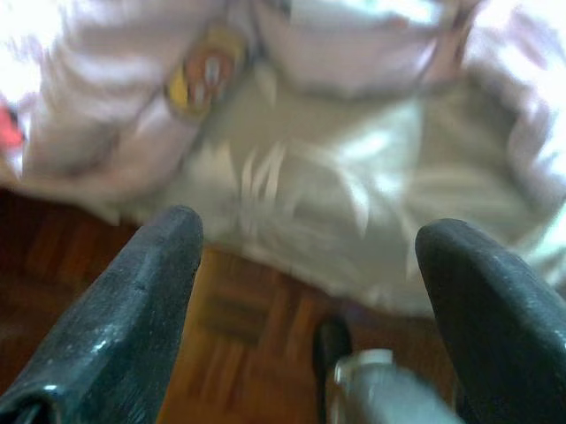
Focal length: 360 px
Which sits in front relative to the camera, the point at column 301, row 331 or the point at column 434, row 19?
the point at column 434, row 19
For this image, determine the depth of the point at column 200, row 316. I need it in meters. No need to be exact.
0.68 m
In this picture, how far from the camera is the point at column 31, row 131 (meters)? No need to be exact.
0.28 m
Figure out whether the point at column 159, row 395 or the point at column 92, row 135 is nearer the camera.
the point at column 159, row 395
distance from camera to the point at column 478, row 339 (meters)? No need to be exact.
0.07 m
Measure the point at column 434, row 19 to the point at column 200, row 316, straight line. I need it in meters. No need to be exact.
0.61 m
